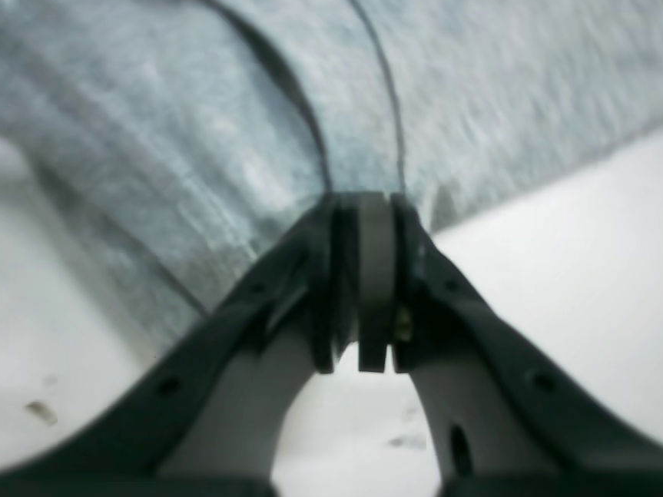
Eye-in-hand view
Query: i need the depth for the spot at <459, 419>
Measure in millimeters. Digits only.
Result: 77
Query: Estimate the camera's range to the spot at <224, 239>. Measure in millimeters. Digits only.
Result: 128
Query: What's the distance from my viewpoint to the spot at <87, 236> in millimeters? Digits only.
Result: 140
